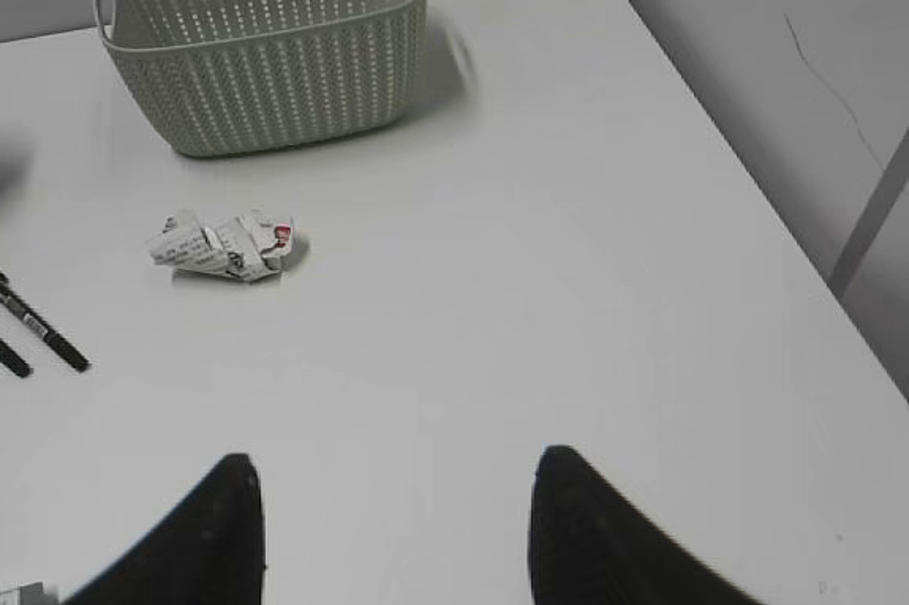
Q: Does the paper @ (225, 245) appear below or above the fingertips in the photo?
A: above
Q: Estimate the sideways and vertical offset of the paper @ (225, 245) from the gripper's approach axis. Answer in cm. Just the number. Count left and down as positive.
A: +9.1, +5.3
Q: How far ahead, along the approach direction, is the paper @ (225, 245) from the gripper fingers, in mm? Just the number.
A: 321
